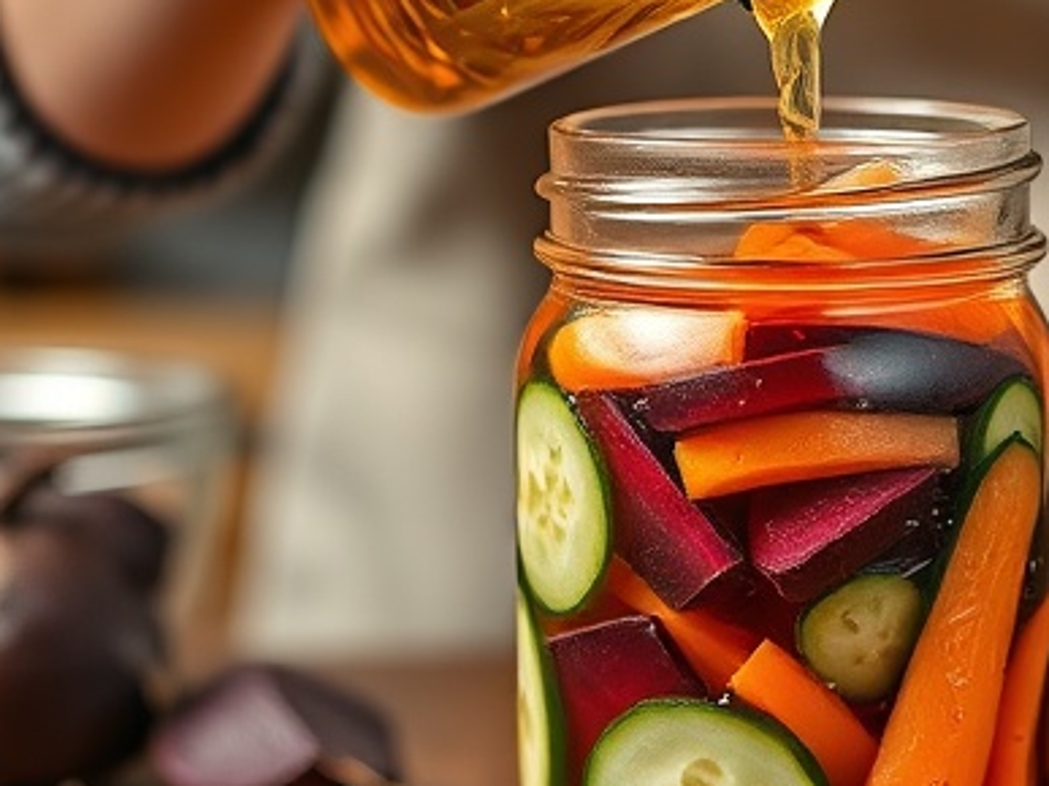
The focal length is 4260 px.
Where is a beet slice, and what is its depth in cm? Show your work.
Position in the image: (833, 380)
Endpoints: (632, 402), (1017, 361)
Span in pixels = √((1017 - 632)² + (402 - 361)²) = 387 px
Actual span ≈ 6.5 cm
Distance from the camera = focal length × actual span / span in pixels = 4260 × 6.5 / 387 = 71.6 cm
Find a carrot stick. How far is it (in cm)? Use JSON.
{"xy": [955, 678], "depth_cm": 72.1}
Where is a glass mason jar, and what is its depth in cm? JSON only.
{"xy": [784, 556], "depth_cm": 70.8}
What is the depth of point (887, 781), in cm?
71.5
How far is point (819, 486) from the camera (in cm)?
71.0
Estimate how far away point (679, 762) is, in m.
0.72
